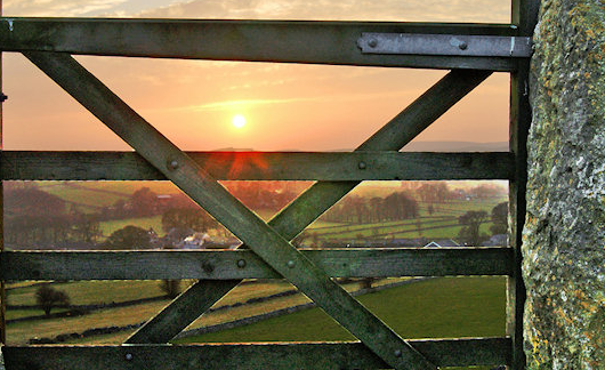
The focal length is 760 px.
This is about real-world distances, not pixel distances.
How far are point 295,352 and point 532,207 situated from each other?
177 centimetres

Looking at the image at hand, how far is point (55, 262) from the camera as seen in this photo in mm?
4992

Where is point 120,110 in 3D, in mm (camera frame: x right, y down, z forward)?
(-1105, -466, 4968)

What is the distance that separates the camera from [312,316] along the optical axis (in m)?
8.11

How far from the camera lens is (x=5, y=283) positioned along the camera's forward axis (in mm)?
5148

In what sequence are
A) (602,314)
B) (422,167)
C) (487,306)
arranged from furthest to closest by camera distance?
(487,306)
(422,167)
(602,314)

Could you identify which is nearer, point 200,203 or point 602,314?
point 602,314

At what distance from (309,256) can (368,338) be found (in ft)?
2.14

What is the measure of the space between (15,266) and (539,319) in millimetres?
3210

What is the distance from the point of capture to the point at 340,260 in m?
4.84

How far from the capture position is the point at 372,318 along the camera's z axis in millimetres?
4873

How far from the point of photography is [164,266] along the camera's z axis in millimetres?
4932

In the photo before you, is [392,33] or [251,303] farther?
[251,303]

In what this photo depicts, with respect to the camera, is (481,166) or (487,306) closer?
(481,166)

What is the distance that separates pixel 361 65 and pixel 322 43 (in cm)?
28

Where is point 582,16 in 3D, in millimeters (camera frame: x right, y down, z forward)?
(1609, -972, 4189)

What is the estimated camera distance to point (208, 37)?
4910 millimetres

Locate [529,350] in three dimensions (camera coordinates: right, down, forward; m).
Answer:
(1.35, 0.99, 4.42)

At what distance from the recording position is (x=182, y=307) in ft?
16.6

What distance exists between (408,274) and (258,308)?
3444 mm

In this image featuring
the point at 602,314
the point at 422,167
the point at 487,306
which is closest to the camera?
the point at 602,314

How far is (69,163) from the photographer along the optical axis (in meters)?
4.92

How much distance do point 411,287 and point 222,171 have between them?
3873 millimetres
